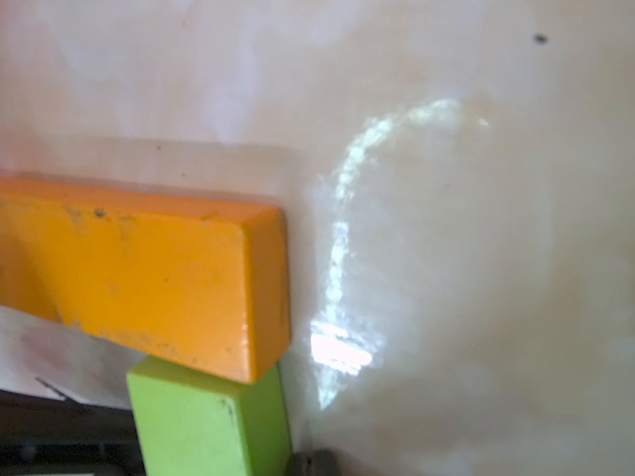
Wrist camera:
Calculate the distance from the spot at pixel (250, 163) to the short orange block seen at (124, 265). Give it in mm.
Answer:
about 31 millimeters
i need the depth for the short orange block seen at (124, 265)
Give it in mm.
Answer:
about 86 millimeters
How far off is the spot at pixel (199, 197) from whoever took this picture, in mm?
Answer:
about 93 millimeters
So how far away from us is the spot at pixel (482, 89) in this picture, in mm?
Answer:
about 67 millimeters
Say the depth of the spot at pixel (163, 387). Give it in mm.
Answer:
about 88 millimeters
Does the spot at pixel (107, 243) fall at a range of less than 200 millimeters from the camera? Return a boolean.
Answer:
true
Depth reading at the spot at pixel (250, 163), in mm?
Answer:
about 86 millimeters
